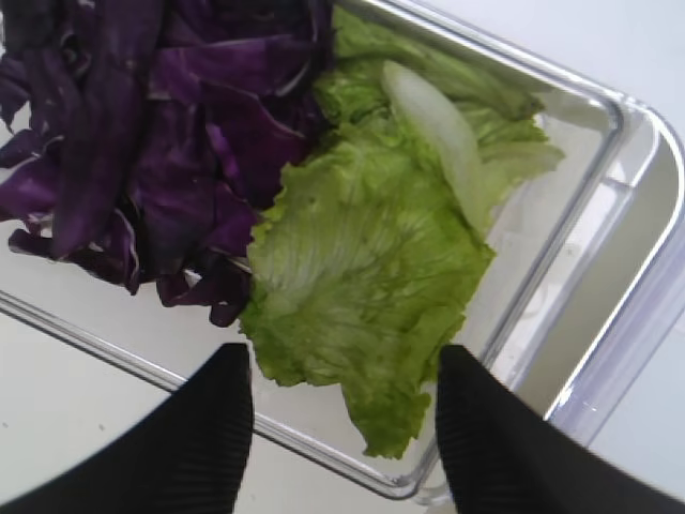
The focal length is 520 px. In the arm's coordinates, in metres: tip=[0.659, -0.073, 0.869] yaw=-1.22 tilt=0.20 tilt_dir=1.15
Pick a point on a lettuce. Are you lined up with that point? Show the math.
Lettuce: pixel (364, 258)
Where the gripper would land: (369, 296)
Error right in the image ≈ -0.003 m
Error up in the image ≈ 0.013 m
Image right, in the arm's axes = (cos(yaw), sin(yaw)) = (cos(-1.22), sin(-1.22)) = (0.344, -0.939)
Image up, in the arm's axes = (-sin(yaw), cos(yaw)) = (0.939, 0.344)
Move = error right × image right + error up × image up = -0.003 × (0.344, -0.939) + 0.013 × (0.939, 0.344) = (0.011, 0.007) m
Target = tip + move = (0.659, -0.073) + (0.011, 0.007) = (0.670, -0.066) m
Length of the move = √(0.011² + 0.007²) = 0.013 m
Lined up (within 0.02 m)? 0.013 < 0.02, so yes
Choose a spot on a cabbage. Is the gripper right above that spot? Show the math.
Cabbage: pixel (140, 140)
Where the gripper would land: (369, 296)
Error right in the image ≈ -0.079 m
Error up in the image ≈ 0.051 m
Image right, in the arm's axes = (cos(yaw), sin(yaw)) = (cos(-1.22), sin(-1.22)) = (0.344, -0.939)
Image up, in the arm's axes = (-sin(yaw), cos(yaw)) = (0.939, 0.344)
Move = error right × image right + error up × image up = -0.079 × (0.344, -0.939) + 0.051 × (0.939, 0.344) = (0.021, 0.092) m
Target = tip + move = (0.659, -0.073) + (0.021, 0.092) = (0.680, 0.019) m
Length of the move = √(0.021² + 0.092²) = 0.094 m
Lined up (within 0.02 m)? 0.094 ≥ 0.02, so no
